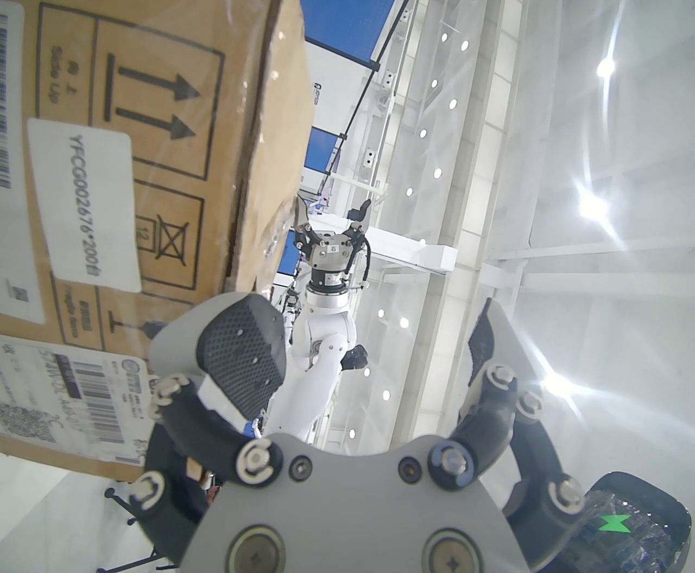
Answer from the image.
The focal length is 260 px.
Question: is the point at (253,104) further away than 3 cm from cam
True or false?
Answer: true

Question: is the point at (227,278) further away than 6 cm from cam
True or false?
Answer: true

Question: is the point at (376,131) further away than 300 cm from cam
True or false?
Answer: true

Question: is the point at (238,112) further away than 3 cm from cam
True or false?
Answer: true

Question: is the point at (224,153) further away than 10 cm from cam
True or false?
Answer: false

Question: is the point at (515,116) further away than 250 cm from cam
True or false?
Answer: true

